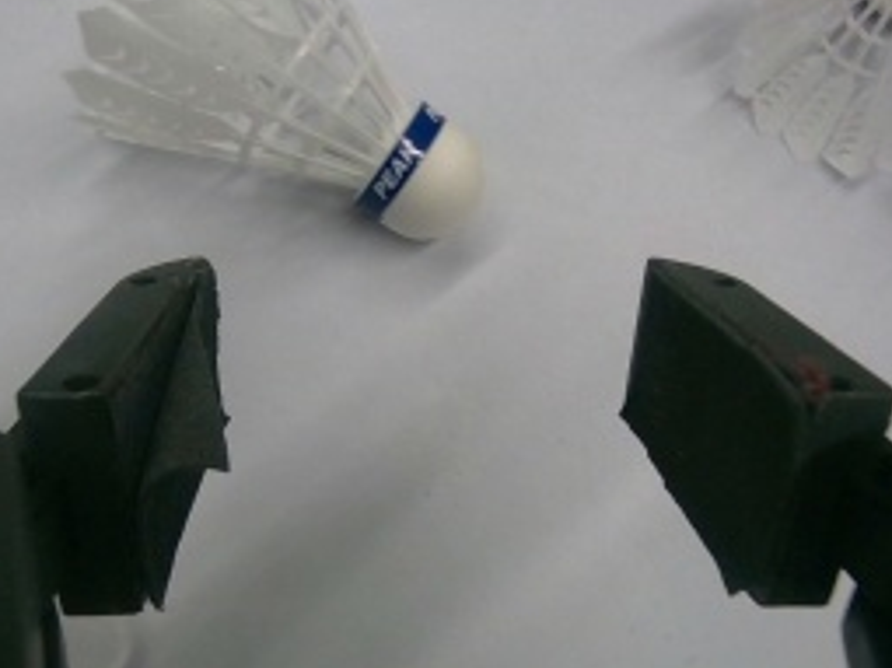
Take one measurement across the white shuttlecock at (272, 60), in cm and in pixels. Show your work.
True span ~ 6.5 cm
Edges: (111, 6), (445, 119)
Span in pixels = sqrt((445 - 111)**2 + (119 - 6)**2) = 353 px
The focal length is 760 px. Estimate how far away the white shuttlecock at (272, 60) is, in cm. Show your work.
Depth = focal length * true span / span in pixels = 760 * 6.5 / 353 = 14.0 cm
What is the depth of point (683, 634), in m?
0.15
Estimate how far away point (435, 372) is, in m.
0.16
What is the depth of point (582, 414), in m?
0.16
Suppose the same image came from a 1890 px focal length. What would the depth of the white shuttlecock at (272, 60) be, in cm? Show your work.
Depth = focal length * true span / span in pixels = 1890 * 6.5 / 353 = 34.8 cm
